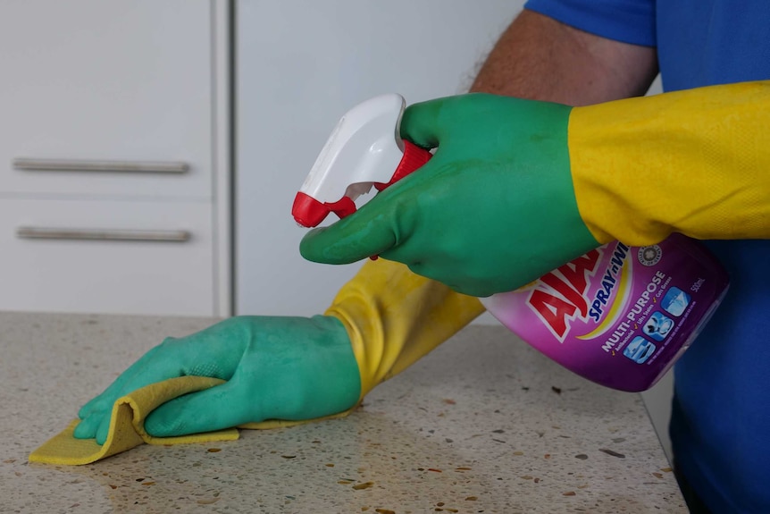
Tell me the distance from the viewpoint to the spray bottle. (in cm) ~69.4 centimetres.
how far the spray bottle near (564, 305) from the yellow cleaning cloth near (134, 425)
(in cm) ~25.8 centimetres.
What's the camera's distance to the surface at (348, 399)? (in cm) ~74.5 centimetres.
The yellow cleaning cloth near (134, 425) is how far from the camera? (in cm) ~67.5 centimetres.
Estimate the camera's range to the surface at (604, 64). (in cm) ~90.9 centimetres.
In three-dimensional space, how far apart are the green rubber glove near (472, 198) and the surface at (348, 399)? (in cm) ~17.3 centimetres.
Please tell me the depth of the green rubber glove near (472, 198) as seen from the camera. (in cm) ~64.4 centimetres.
100 centimetres: is the surface at (761, 48) farther than that from the camera? Write 1 for yes and 0 for no. 0
